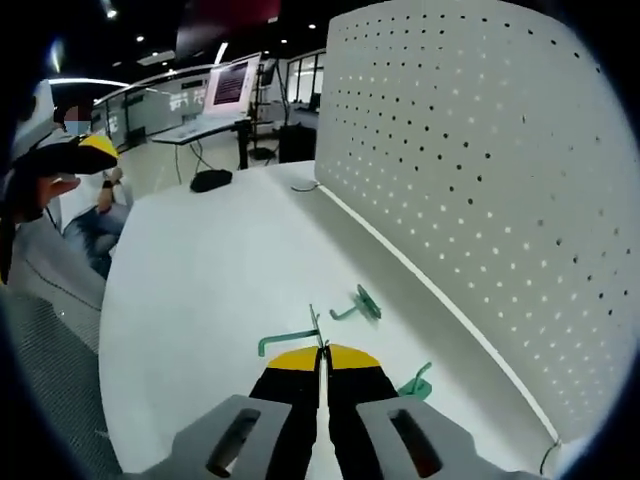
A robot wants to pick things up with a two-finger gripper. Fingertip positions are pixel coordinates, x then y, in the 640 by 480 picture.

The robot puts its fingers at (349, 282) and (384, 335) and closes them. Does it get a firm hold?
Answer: Yes

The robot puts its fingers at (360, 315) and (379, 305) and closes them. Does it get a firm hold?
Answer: Yes

